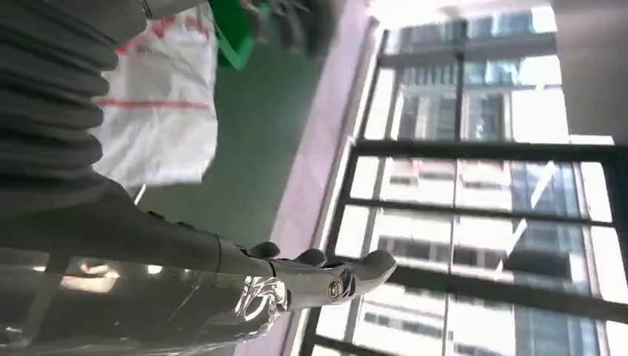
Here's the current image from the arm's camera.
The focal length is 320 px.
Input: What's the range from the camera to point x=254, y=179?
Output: about 627 millimetres
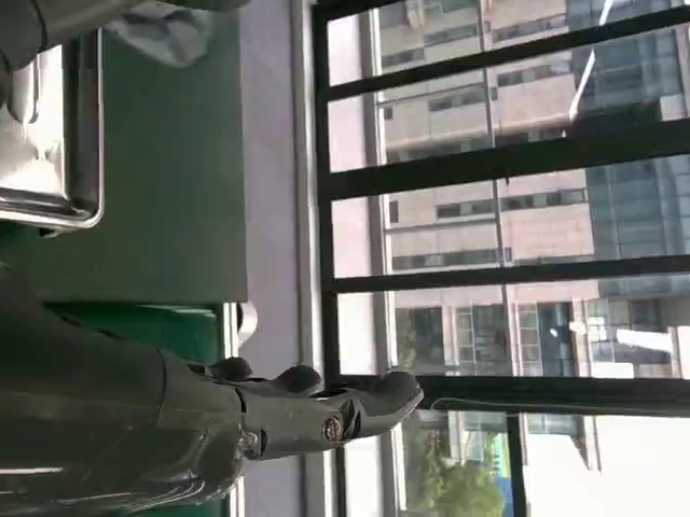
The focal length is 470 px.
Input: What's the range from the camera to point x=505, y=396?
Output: about 2246 millimetres
